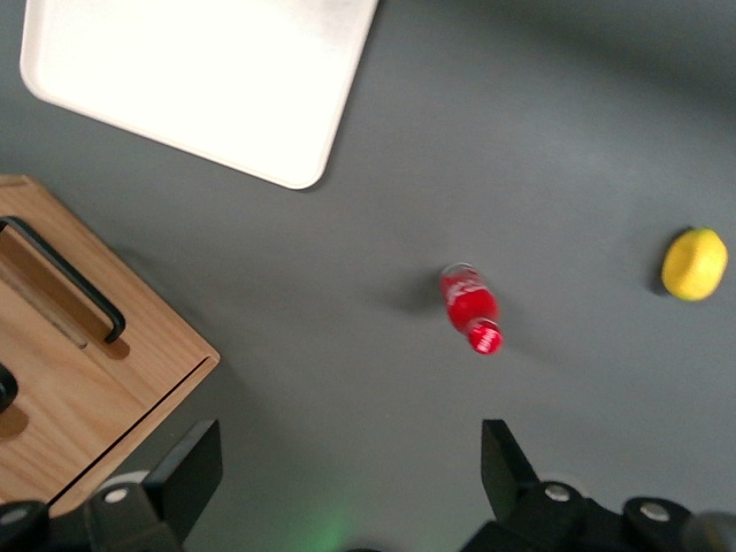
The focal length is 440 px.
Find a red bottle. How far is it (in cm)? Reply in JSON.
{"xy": [472, 304], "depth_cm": 43.8}
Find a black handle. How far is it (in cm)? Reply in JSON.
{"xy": [18, 224], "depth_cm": 44.9}
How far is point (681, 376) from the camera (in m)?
0.59
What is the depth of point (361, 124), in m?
0.53
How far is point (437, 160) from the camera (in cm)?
53.2
